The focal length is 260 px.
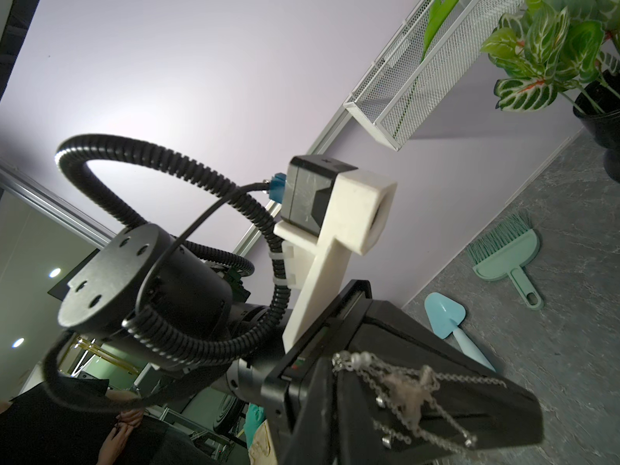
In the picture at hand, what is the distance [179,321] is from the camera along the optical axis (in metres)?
0.144

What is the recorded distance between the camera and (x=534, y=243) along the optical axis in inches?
16.07

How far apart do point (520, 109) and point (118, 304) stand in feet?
1.216

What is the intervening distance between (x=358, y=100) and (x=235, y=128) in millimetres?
252

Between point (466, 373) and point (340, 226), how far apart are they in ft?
0.287

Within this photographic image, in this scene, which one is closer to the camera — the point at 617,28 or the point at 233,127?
the point at 617,28

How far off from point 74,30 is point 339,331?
0.699 metres

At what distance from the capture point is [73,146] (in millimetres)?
116

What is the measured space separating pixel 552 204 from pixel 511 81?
292 millimetres

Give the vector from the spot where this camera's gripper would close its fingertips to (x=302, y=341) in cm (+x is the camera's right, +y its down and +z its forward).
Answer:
(-1.2, 0.4, 4.0)

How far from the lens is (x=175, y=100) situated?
20.99 inches

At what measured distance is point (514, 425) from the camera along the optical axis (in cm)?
10.6

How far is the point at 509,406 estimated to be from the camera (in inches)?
4.15

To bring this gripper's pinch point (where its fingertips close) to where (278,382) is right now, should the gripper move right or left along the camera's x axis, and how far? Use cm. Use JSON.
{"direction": "left", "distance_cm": 2.2}

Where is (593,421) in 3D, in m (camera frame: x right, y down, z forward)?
(0.300, 0.187, 0.255)

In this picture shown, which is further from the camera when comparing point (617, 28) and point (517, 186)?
point (517, 186)

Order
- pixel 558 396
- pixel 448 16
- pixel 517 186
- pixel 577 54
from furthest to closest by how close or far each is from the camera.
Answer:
1. pixel 517 186
2. pixel 448 16
3. pixel 558 396
4. pixel 577 54

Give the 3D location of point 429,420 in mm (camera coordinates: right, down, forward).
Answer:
(53, 78, 114)

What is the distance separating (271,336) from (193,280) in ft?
0.175

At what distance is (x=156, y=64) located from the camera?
513mm

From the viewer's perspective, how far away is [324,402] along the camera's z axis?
75 mm

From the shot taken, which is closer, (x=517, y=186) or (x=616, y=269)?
(x=616, y=269)

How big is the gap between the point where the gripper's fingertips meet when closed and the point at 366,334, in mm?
48

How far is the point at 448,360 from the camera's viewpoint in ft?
0.412

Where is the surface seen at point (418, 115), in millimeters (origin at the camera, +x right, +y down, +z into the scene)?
(168, -168, 385)

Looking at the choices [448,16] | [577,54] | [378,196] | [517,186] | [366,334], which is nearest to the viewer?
[378,196]

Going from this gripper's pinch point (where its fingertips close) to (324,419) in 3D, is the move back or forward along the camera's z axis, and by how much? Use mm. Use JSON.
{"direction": "back", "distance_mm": 28}
